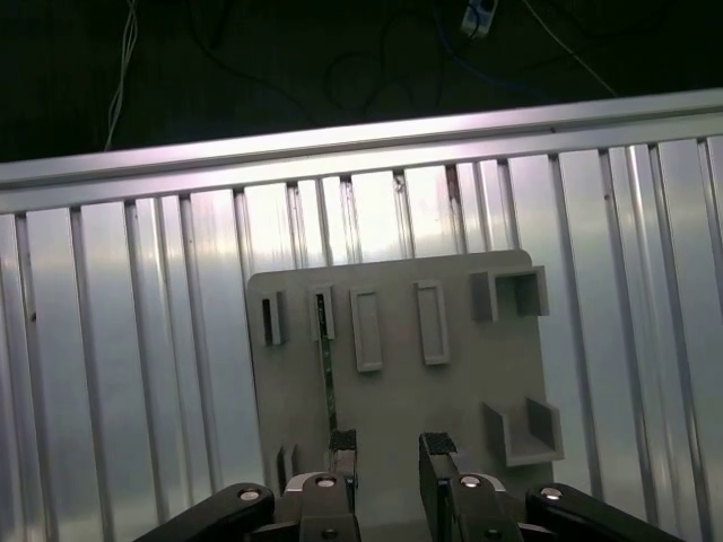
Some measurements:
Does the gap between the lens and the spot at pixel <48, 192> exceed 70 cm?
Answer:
No.
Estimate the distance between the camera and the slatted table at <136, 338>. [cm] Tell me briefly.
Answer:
Estimated at 32.3 cm.
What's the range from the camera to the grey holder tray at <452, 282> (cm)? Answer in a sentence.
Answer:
Its depth is about 32.3 cm.
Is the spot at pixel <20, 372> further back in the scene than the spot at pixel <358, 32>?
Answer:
No.
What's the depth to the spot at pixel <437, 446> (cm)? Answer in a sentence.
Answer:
The depth is 14.3 cm.
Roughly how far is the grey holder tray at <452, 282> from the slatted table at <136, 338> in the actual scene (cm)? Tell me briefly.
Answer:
Close to 23.2 cm.
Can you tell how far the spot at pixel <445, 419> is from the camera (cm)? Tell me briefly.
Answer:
31.9 cm.
